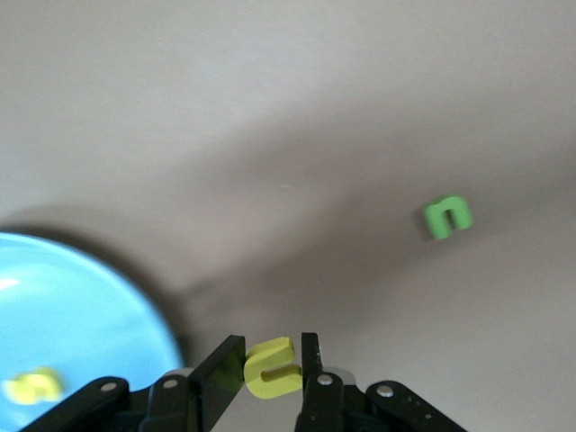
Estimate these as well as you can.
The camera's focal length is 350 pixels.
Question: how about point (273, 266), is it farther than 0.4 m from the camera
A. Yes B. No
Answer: B. No

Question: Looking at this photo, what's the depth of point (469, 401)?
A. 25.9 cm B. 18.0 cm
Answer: A. 25.9 cm

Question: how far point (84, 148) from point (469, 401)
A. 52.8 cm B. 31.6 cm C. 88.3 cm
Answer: B. 31.6 cm

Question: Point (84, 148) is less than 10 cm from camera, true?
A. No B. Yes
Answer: A. No

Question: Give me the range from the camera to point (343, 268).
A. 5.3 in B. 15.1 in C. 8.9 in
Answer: C. 8.9 in

